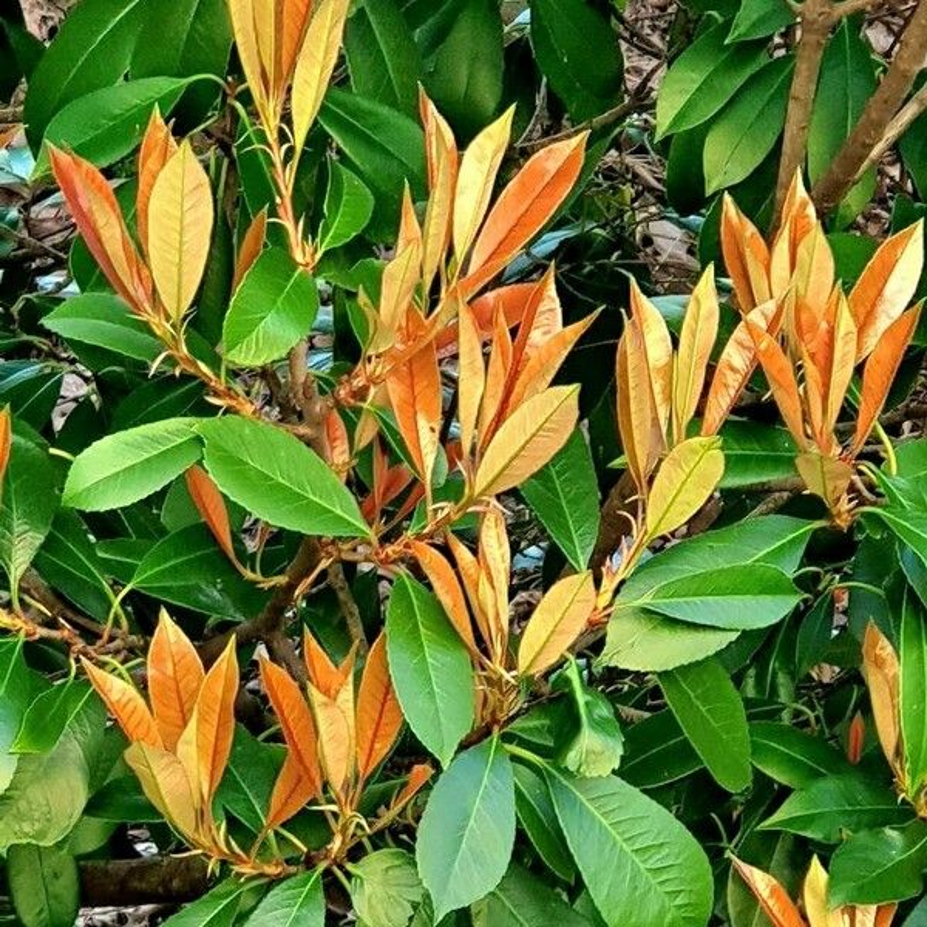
Next: overall length of the yellow-orange leaf at pixel (438, 187). Answer in centimeters. Approximately 9.4cm.
Give the true size of the green leaf at pixel (428, 668) along its longest axis. Answer in centimeters. Approximately 9.1cm.
Longest visible extent of the orange leaf at pixel (179, 230) in centimeters? Approximately 8.4cm.
Give me a length estimate for the rosette of orange leaves at pixel (824, 334). Answer in centimeters. Approximately 17.4cm.
Measure how far the green leaf at pixel (428, 668) and the yellow-orange leaf at pixel (438, 187) are from each other. Answer in centimeters. Approximately 22.7cm.
For a 2cm opening, is the green leaf at pixel (428, 668) narrow enough? No.
